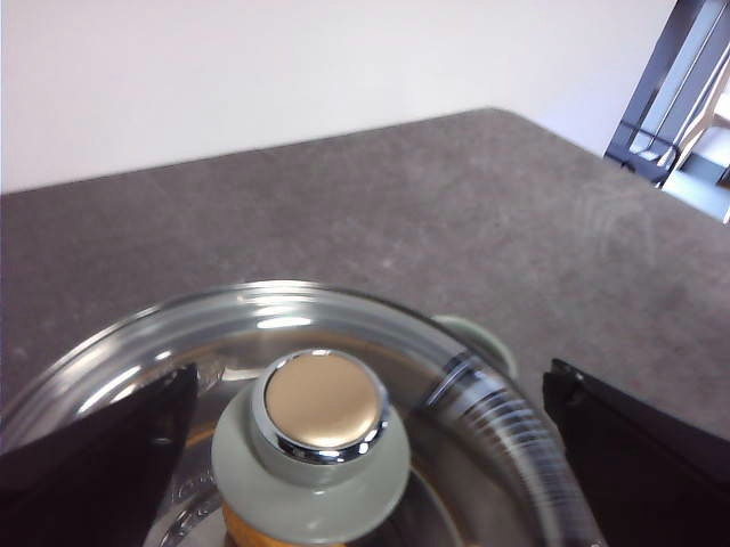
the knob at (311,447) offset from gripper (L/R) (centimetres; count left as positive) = 2
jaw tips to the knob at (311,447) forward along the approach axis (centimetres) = 2
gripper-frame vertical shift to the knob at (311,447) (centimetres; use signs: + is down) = 4
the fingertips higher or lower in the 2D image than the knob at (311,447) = higher
